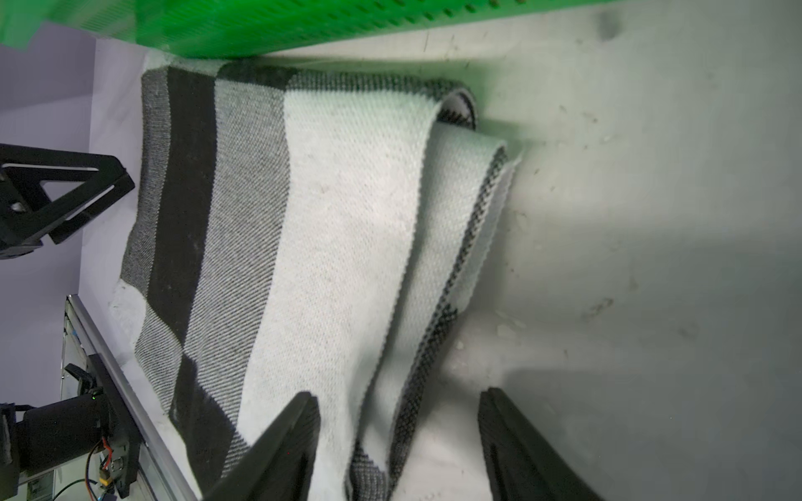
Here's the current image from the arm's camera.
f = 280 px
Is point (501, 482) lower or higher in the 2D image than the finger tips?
lower
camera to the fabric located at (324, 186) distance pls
about 0.117 m
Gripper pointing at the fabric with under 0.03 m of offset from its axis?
no
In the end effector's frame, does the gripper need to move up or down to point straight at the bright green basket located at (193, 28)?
up
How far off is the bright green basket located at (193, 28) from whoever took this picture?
about 0.149 m
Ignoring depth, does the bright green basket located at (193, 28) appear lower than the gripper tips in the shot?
no
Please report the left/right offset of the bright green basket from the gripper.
left: 0.110 m
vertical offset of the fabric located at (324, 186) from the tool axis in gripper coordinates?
up: 0.057 m
